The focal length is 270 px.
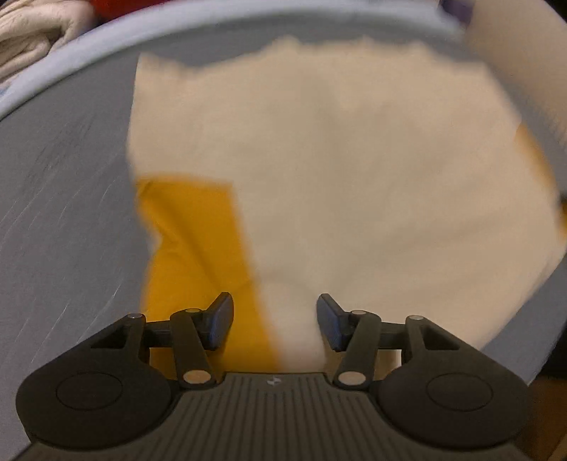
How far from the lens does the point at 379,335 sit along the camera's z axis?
8.5 centimetres

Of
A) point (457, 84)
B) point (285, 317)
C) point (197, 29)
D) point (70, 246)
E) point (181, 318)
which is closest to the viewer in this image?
point (181, 318)

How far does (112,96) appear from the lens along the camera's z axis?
11.40 inches

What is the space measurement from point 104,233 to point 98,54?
1.573ft

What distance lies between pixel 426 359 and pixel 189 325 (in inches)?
3.23

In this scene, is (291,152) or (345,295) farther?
(291,152)

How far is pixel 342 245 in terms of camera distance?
18.7 centimetres

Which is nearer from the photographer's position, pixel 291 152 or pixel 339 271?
pixel 339 271

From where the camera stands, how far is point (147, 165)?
20.8 cm

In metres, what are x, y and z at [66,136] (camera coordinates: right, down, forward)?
(-0.284, -0.135, 0.249)

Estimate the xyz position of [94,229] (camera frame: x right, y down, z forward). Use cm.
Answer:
(-16.1, -0.7, 19.0)

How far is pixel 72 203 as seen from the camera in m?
0.202

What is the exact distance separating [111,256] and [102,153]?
0.135 metres

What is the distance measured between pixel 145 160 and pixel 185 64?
0.777 ft

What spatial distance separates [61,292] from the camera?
16.1 cm

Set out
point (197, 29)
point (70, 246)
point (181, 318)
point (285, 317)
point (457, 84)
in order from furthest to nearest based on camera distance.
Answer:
point (197, 29), point (457, 84), point (70, 246), point (285, 317), point (181, 318)

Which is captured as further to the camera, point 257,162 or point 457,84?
point 457,84

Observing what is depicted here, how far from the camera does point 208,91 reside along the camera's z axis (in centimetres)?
25.0

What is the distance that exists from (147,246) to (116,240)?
32 mm

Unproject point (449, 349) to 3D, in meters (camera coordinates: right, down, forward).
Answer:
(0.059, 0.039, 0.070)

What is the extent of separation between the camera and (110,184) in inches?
8.39

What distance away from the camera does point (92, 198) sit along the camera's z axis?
205 mm

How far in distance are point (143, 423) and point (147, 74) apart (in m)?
0.319
